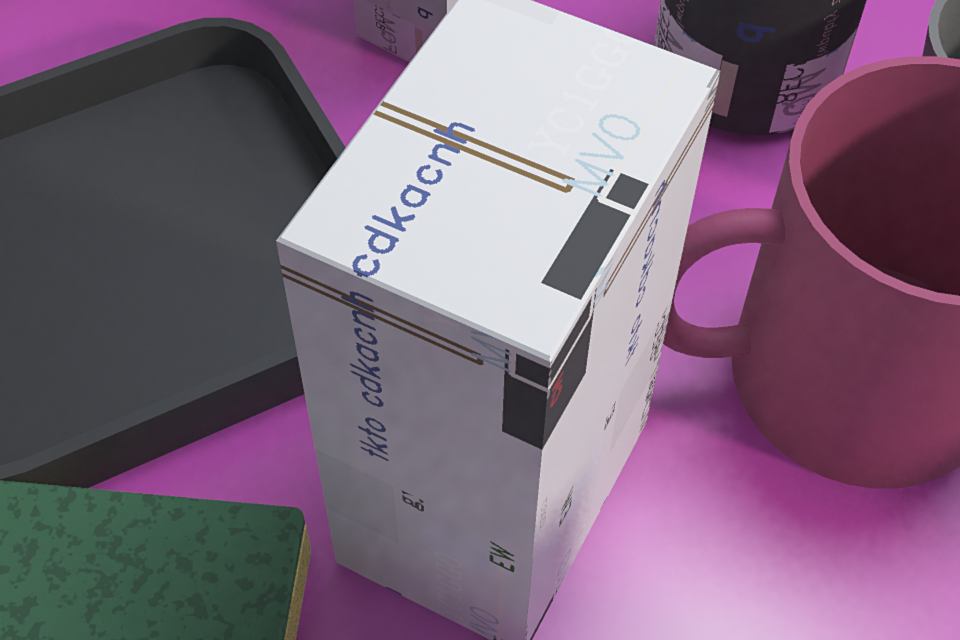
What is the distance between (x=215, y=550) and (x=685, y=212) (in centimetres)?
16.7

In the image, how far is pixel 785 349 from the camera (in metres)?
0.428

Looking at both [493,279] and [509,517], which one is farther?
[509,517]

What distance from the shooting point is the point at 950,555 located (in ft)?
1.457

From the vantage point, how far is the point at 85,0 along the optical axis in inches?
22.65

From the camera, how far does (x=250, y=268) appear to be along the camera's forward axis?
0.499 metres

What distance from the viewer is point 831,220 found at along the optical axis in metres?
0.477

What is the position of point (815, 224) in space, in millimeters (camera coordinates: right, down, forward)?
(90, -26, 384)

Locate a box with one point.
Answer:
[493,302]

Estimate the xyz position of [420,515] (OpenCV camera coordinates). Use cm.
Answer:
(-1.6, 5.2, 38.0)

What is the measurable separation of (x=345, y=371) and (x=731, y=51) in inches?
9.01

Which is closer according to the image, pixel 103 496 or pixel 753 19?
pixel 103 496

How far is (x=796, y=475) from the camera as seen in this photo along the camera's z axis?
0.459 metres

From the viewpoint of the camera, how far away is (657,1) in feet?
1.894

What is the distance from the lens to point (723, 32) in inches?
19.44

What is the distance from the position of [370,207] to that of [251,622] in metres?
0.151

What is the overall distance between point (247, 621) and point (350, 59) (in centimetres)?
24.4

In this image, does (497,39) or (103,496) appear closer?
(497,39)
